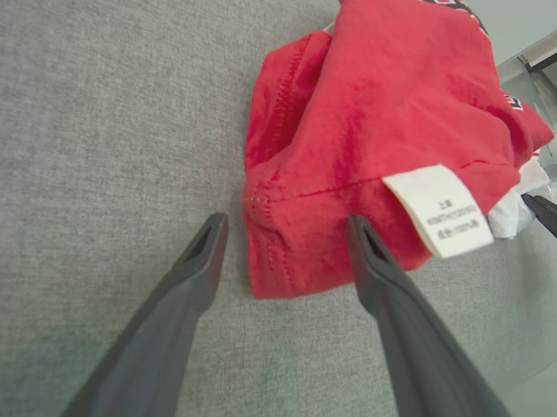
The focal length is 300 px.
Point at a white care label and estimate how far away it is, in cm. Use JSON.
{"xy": [430, 190], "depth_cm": 9.7}
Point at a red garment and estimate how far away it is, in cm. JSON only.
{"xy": [381, 104], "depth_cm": 11.7}
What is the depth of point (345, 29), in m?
0.127
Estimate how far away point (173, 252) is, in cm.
10.9
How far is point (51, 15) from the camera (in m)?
0.106
